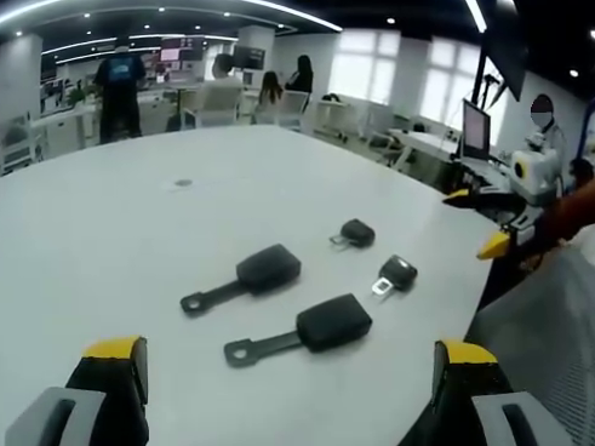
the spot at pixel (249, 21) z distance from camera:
4.68 metres
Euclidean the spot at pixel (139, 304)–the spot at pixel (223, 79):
2.58 metres
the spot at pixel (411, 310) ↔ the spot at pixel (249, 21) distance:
6.74 metres
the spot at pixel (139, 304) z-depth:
0.25 metres
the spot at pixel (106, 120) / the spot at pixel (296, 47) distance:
5.20 metres
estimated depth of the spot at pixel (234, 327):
0.26 metres
